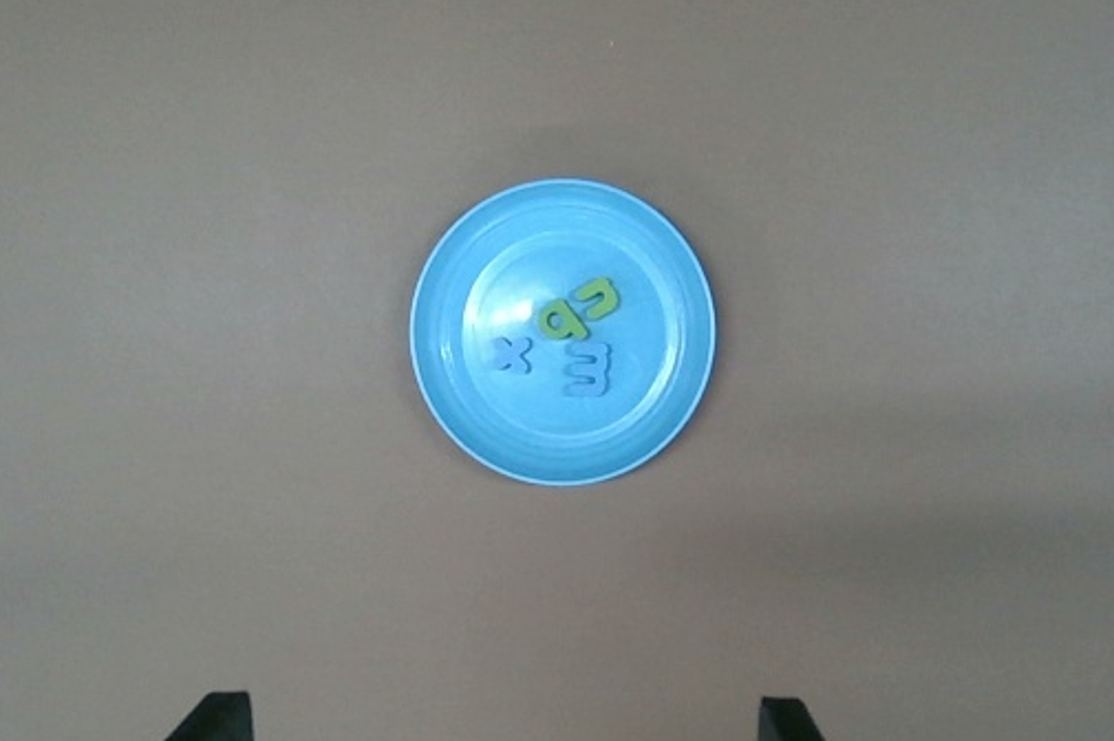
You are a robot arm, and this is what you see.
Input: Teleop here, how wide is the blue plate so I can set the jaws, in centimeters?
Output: About 20cm
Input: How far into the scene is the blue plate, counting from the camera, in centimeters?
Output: About 57cm
